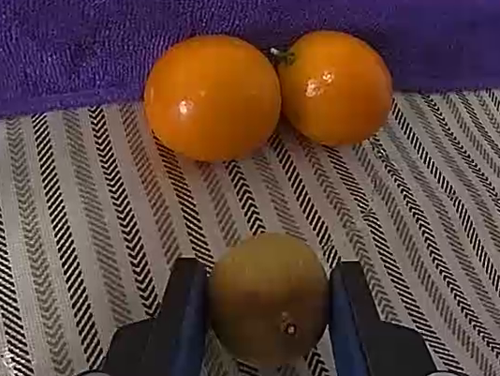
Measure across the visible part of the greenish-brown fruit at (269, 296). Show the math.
True size ≈ 2.8 cm
Opposite edges: (269, 232), (269, 366)
Apparent size = 366 - 232 = 134 px
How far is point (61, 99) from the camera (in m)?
0.147
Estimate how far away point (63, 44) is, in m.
0.136
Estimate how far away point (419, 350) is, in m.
0.089
